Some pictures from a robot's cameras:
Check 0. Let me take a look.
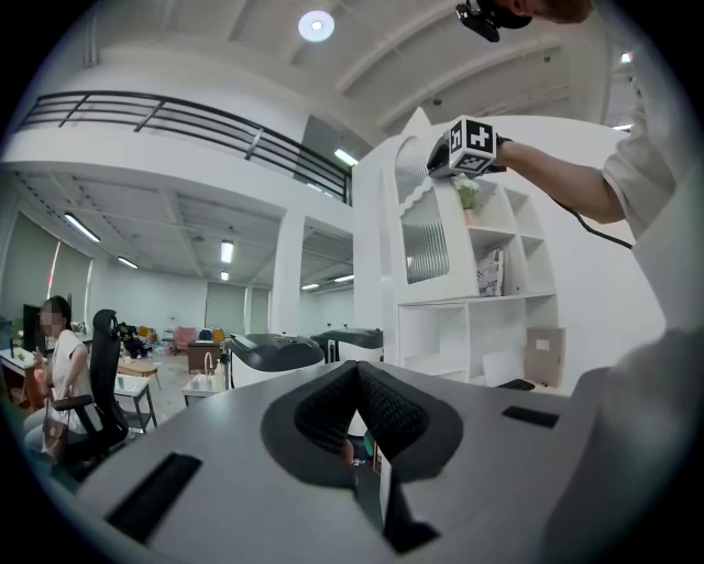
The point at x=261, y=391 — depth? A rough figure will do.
~7 cm
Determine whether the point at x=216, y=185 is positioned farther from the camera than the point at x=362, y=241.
no
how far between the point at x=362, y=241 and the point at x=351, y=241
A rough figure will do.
~68 cm
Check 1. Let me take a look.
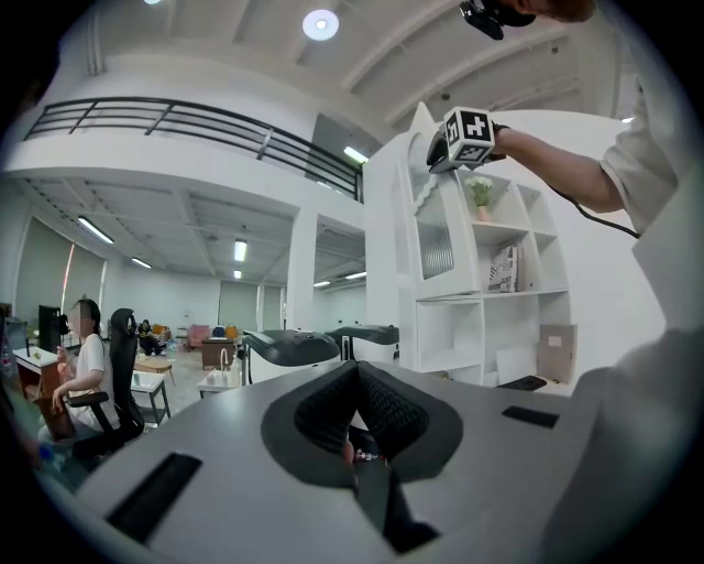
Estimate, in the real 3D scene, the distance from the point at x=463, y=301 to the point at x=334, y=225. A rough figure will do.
~193 cm
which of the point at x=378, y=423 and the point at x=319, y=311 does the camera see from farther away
the point at x=319, y=311
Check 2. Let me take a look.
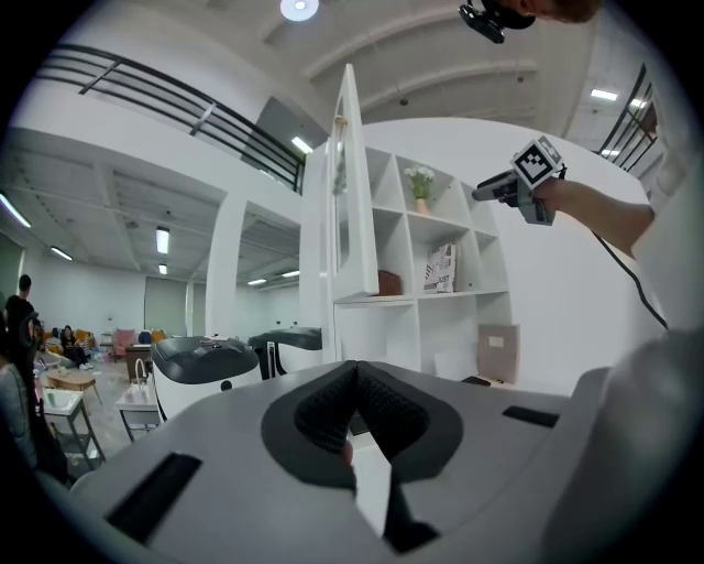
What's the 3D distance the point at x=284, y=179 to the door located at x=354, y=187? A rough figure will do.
~257 cm
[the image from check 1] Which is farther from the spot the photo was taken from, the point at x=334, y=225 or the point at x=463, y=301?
the point at x=334, y=225
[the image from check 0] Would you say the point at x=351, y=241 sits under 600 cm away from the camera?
yes
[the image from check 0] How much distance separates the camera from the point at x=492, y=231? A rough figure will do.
~64 cm
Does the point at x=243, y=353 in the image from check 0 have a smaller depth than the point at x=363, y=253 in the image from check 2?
no
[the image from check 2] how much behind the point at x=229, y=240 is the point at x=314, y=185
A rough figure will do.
~79 cm
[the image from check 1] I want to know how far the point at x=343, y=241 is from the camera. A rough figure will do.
~313 cm
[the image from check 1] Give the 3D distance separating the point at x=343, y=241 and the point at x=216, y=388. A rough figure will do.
~286 cm
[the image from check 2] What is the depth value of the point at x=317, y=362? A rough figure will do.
~110 cm
